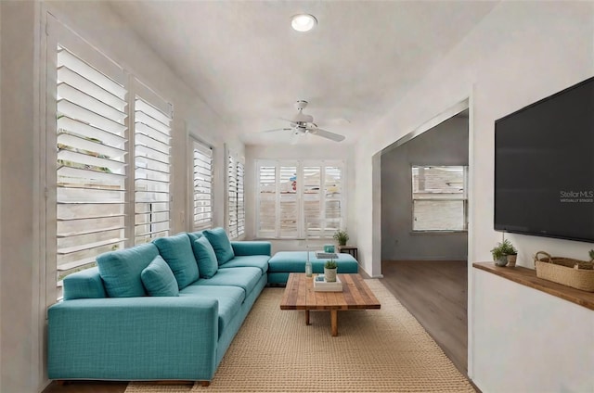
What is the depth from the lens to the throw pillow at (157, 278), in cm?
227.9
